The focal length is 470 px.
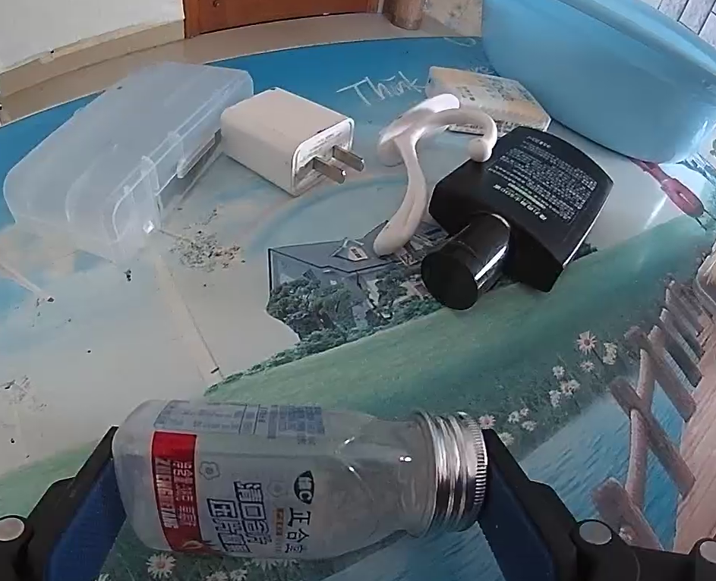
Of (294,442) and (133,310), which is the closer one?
(294,442)

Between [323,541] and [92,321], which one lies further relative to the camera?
[92,321]

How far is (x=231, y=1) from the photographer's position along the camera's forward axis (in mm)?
1440

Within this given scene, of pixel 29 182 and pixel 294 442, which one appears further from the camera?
pixel 29 182

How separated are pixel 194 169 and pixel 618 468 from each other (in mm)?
198

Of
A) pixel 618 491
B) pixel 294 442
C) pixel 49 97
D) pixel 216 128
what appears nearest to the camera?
pixel 294 442

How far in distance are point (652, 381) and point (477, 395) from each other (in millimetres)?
83

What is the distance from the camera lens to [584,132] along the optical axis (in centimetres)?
26.8

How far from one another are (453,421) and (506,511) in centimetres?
2.6

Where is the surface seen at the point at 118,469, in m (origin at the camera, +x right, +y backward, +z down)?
(-0.052, -0.087, 0.039)

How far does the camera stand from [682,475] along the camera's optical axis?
135 millimetres

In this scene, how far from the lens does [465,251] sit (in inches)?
5.93

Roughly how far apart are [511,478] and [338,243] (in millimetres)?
112

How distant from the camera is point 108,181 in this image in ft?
0.454

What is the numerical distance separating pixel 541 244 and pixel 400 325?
0.059m

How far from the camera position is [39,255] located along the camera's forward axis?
0.152 m

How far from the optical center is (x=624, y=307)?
0.182 m

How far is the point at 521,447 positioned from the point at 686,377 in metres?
0.098

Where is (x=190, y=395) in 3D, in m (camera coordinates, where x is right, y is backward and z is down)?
(-0.049, -0.129, 0.031)

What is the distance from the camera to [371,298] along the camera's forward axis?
162 millimetres

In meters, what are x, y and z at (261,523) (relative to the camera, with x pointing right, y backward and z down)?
(-0.020, -0.091, 0.051)

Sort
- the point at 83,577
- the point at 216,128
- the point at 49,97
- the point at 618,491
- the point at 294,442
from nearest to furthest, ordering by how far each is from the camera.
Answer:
the point at 83,577 → the point at 294,442 → the point at 618,491 → the point at 216,128 → the point at 49,97

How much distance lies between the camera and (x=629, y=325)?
17.6 centimetres
